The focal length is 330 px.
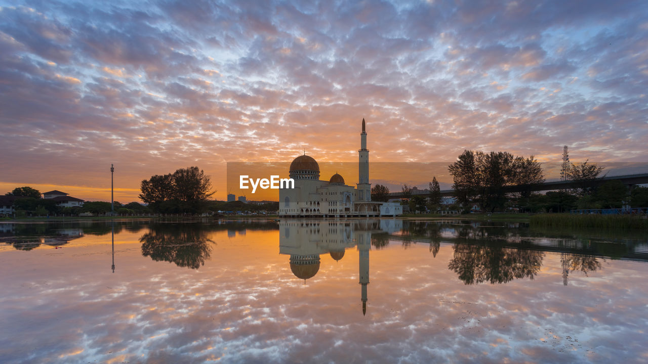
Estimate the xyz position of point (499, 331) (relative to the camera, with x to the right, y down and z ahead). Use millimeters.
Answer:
(2634, 2254, 4906)

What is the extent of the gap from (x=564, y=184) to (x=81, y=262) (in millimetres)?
95849

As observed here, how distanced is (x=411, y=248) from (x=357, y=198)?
6112 centimetres

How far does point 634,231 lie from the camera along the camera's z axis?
72.3ft

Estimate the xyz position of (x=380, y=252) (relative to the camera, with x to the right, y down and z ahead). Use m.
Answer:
(2.37, 2.91, 13.58)

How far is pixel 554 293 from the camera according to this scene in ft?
22.8

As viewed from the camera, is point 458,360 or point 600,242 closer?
point 458,360

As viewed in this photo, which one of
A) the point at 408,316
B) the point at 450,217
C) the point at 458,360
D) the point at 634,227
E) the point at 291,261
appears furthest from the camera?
the point at 450,217

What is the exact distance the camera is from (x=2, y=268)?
1016cm

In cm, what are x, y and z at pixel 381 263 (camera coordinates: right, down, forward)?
(190, 268, 1070)

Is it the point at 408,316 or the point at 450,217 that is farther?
the point at 450,217

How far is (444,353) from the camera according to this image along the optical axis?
166 inches

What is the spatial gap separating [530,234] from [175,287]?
21975mm

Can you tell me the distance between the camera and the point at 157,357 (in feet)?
13.5

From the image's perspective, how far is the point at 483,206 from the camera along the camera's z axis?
66.0m

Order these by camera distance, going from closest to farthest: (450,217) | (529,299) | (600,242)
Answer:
1. (529,299)
2. (600,242)
3. (450,217)

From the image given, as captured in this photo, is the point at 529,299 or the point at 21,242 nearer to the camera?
the point at 529,299

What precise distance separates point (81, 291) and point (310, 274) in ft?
17.7

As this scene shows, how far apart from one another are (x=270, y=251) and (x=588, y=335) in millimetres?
11239

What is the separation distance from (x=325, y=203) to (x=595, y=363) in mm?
67535

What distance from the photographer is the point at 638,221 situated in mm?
22797

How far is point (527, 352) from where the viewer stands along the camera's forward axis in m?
4.25

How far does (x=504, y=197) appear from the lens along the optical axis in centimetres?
6372
